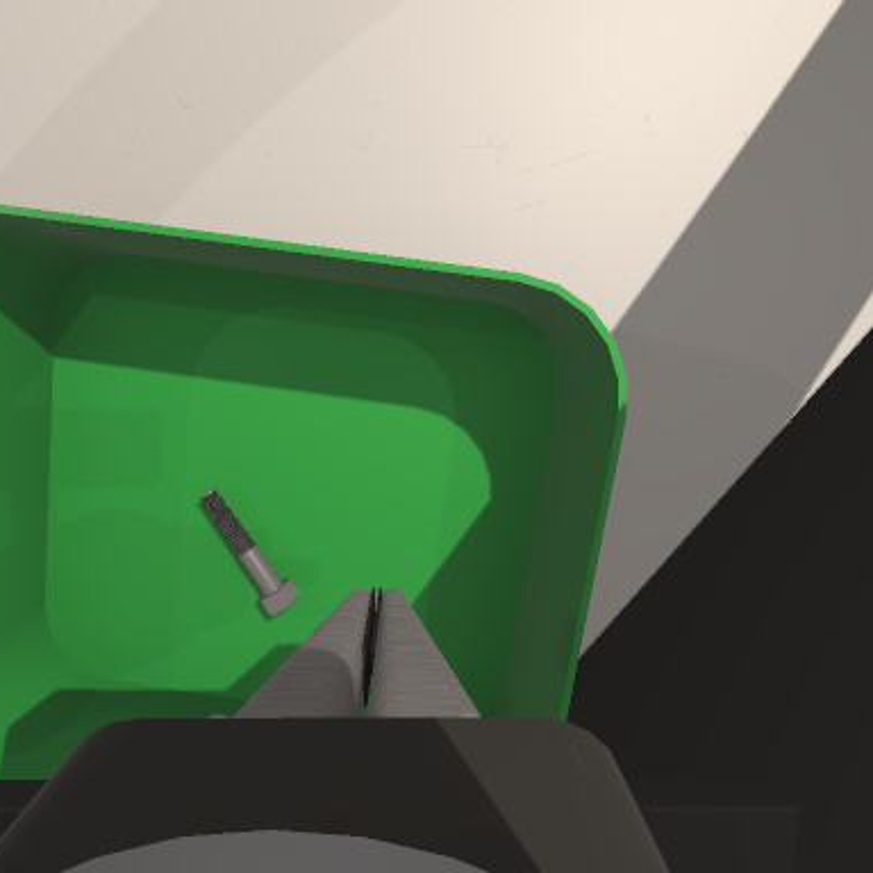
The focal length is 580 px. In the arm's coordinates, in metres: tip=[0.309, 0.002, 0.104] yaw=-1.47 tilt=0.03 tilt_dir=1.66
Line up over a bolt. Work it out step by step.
Bolt: at (253, 558)
Where the gripper would land: (401, 494)
Error right in the image ≈ -0.066 m
Error up in the image ≈ -0.026 m
Image right, in the arm's axes = (cos(yaw), sin(yaw)) = (cos(-1.47), sin(-1.47)) = (0.101, -0.995)
Image up, in the arm's axes = (-sin(yaw), cos(yaw)) = (0.995, 0.101)
Move = error right · image right + error up · image up = -0.066 · (0.101, -0.995) + (-0.026) · (0.995, 0.101) = (-0.033, 0.063) m
Target = tip + move = (0.309, 0.002) + (-0.033, 0.063) = (0.276, 0.065) m
Length of the move = √((-0.033)² + 0.063²) = 0.071 m
Lined up before moving (within 0.02 m)? 0.071 ≥ 0.02, so no
